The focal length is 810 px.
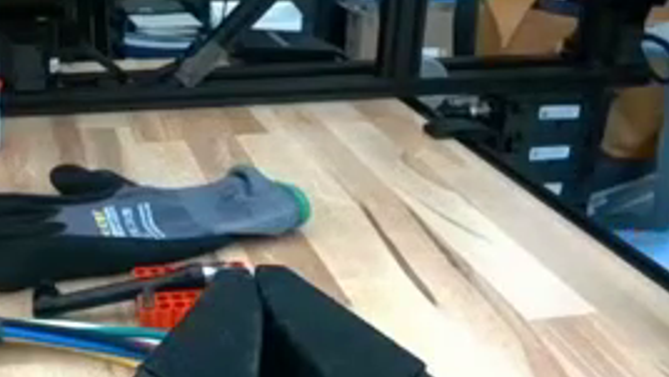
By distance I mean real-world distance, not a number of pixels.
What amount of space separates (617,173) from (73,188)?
71.0 cm

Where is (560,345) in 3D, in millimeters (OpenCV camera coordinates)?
(111, 80, 447)

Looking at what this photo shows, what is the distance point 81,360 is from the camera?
38.5cm

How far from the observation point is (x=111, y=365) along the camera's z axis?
1.266 feet

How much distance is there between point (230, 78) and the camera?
79.6cm

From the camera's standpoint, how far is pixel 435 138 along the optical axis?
72.8 cm

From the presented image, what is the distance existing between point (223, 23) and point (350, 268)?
33.5 centimetres

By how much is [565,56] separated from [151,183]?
52.6 centimetres

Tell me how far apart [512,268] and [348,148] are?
0.681 feet

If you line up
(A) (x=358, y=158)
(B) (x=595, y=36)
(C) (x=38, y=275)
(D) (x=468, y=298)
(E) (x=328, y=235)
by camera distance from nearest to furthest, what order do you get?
(C) (x=38, y=275) → (D) (x=468, y=298) → (E) (x=328, y=235) → (A) (x=358, y=158) → (B) (x=595, y=36)

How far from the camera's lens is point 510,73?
34.44 inches

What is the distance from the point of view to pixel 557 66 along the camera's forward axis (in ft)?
2.985

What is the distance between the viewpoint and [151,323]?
1.356ft

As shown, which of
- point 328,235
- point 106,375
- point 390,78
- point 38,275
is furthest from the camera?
point 390,78

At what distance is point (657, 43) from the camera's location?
92.3 cm

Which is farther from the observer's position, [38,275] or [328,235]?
[328,235]

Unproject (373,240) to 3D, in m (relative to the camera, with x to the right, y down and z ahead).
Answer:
(0.022, 0.034, 0.539)

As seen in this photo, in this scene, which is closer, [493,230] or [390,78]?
[493,230]

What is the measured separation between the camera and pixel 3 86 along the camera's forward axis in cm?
70.9

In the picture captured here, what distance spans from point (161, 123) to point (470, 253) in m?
0.313

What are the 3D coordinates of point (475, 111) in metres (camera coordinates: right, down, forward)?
(0.138, -0.080, 0.871)

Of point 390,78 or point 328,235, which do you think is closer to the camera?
point 328,235

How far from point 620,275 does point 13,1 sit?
0.510m
